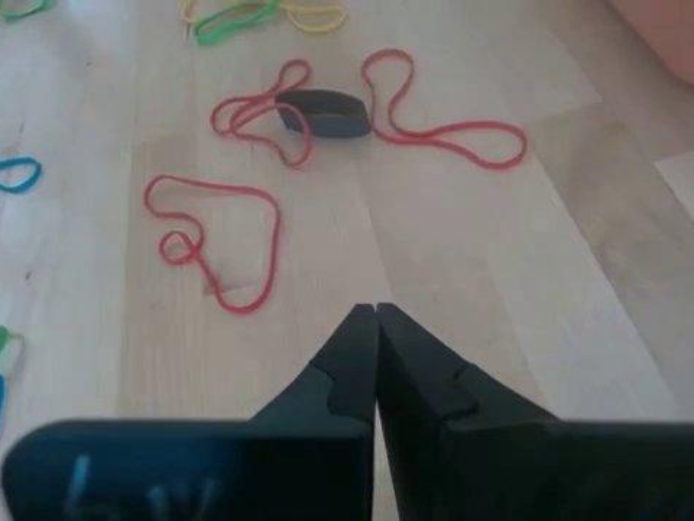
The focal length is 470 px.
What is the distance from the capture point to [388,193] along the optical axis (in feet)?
0.836

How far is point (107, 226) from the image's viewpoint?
27.8 centimetres

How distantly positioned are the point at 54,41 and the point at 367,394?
0.479 m

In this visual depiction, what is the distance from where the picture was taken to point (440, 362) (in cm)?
7.8

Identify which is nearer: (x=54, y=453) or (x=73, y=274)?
(x=54, y=453)

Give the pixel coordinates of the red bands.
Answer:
[219,239]

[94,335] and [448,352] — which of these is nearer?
[448,352]

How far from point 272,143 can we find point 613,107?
7.60 inches

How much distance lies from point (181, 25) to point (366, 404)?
0.404m

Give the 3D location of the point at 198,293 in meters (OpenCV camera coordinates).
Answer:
(-0.078, 0.017, 0.243)

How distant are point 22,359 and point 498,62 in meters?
0.322

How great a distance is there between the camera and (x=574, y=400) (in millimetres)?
188

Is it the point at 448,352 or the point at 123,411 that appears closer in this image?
the point at 448,352

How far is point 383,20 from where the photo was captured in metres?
0.334

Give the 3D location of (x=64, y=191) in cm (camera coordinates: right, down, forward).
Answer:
(-18.8, -4.6, 30.1)

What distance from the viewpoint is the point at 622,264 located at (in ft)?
0.700

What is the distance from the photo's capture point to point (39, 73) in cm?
38.1

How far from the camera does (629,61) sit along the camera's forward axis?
274mm
